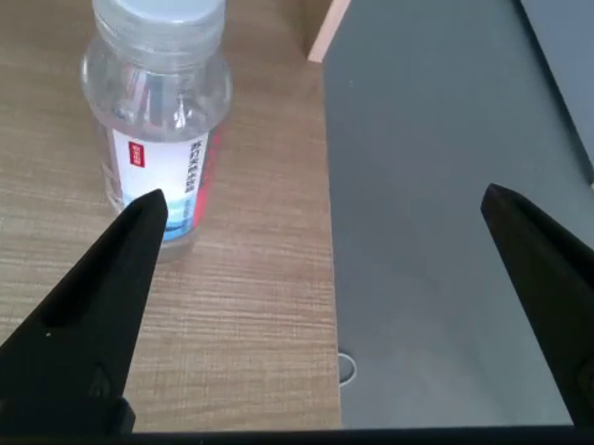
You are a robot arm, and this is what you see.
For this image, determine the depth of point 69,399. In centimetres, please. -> Around 6.3 centimetres.
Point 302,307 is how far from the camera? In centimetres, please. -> Its depth is about 28.6 centimetres.
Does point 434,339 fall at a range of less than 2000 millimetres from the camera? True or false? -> true
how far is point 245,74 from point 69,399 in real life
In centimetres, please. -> Around 33.2 centimetres.
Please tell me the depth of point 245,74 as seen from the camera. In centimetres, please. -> Its depth is about 35.4 centimetres.
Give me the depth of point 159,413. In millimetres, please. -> Approximately 227 millimetres.
